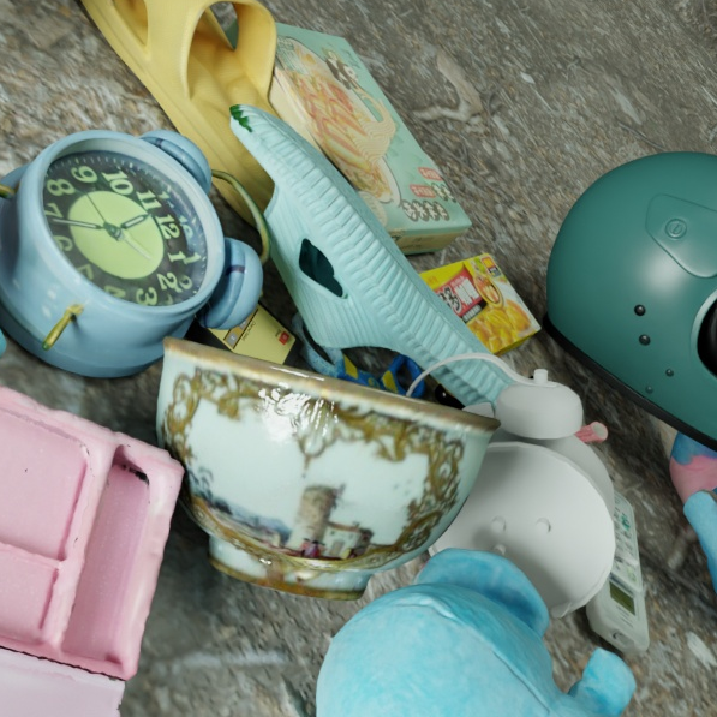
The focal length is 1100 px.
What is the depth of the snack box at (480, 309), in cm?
81.3
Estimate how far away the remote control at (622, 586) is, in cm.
74.6
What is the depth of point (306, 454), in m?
0.46
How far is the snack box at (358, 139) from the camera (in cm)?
82.2
